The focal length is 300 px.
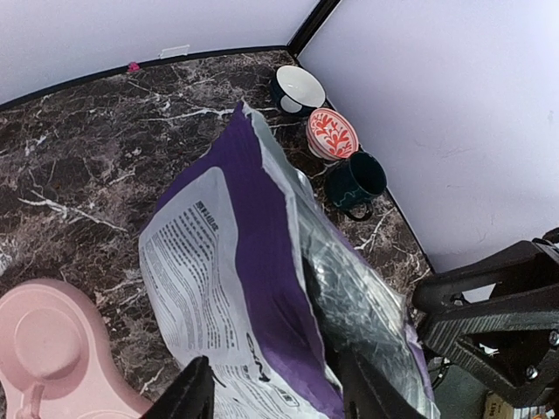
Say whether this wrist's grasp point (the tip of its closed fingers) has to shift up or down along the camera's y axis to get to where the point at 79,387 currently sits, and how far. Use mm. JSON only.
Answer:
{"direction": "down", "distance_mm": 134}

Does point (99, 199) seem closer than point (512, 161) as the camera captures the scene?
Yes

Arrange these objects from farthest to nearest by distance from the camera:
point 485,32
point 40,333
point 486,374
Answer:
point 485,32
point 40,333
point 486,374

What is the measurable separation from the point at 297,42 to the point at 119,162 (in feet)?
1.863

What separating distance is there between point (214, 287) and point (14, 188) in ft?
1.182

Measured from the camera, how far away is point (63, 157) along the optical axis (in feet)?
1.183

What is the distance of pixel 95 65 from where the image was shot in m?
0.431

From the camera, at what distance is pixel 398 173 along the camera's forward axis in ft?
2.218

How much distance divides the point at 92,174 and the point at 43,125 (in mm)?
127

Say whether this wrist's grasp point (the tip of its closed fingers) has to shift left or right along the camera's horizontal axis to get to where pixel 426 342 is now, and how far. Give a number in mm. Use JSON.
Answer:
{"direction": "right", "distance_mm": 63}

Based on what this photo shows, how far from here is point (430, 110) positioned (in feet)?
1.833

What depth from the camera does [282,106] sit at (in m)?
0.546

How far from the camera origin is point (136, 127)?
433 mm

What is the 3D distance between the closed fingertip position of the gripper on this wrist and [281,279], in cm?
3.7

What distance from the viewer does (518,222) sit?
48.2 cm

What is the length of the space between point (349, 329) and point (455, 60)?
60.3 cm

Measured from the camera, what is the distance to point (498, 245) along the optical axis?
0.531 meters

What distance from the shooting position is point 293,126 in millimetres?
586

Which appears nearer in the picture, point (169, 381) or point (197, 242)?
point (197, 242)

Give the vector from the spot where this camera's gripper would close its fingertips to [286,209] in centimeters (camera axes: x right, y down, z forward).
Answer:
(0.3, -5.4, 1.9)

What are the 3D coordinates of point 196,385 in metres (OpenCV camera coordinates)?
(-0.021, 0.048, 0.071)

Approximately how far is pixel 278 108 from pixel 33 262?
51.0cm

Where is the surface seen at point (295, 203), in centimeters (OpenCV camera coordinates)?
(0.9, -0.3, 11.2)

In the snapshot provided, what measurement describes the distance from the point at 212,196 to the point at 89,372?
0.843 feet

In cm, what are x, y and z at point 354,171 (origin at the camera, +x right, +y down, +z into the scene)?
(15.2, -7.2, 53.9)

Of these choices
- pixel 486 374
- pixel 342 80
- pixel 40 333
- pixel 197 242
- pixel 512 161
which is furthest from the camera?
pixel 342 80

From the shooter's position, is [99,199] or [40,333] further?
[99,199]
